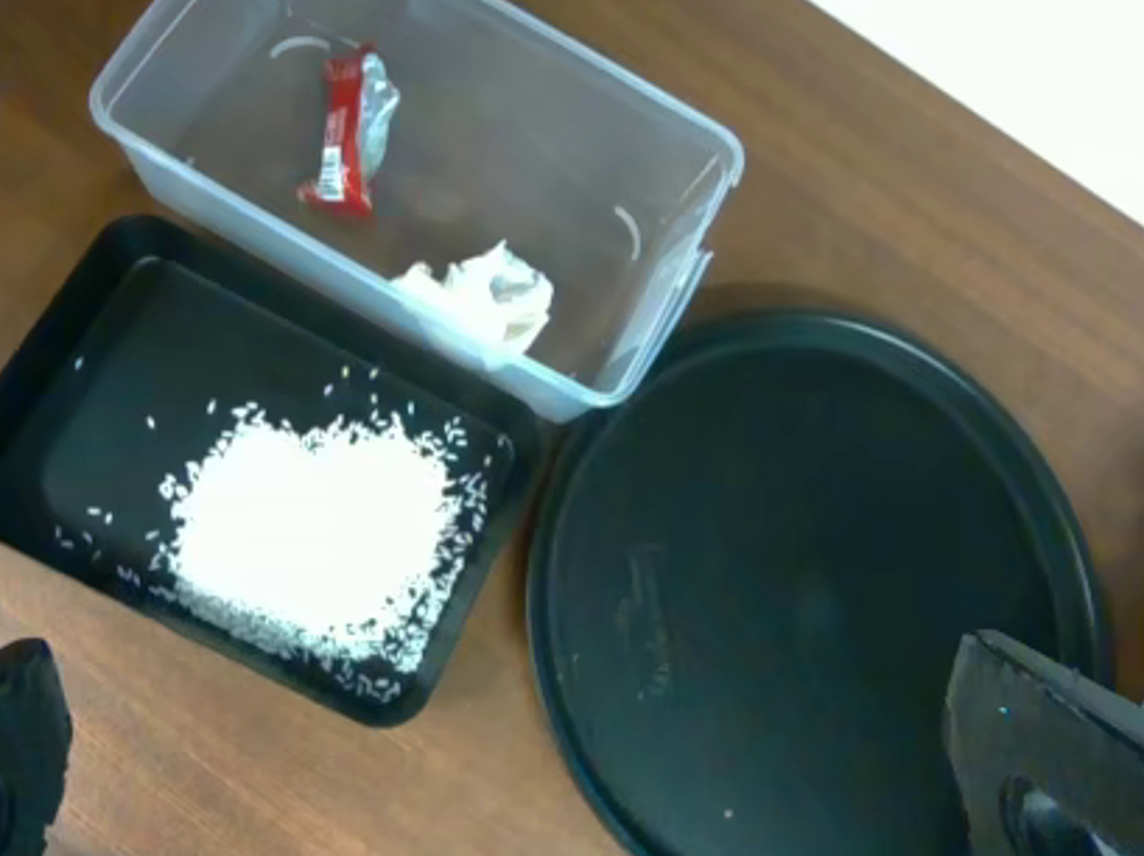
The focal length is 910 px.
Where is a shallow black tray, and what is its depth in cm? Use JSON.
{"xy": [180, 331], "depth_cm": 52.3}
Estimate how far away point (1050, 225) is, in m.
0.68
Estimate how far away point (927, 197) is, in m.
0.66
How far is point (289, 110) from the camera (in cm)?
58.1
